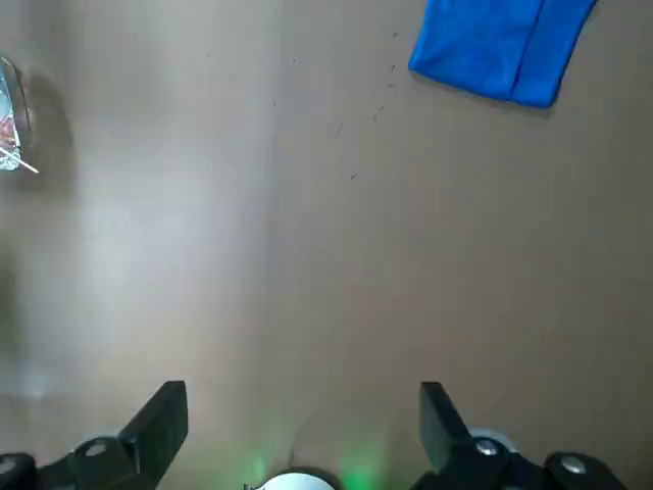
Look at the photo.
Question: how far from the blue dishcloth are the gripper tips right now
Tell me briefly.
Answer: Estimated at 0.447 metres.

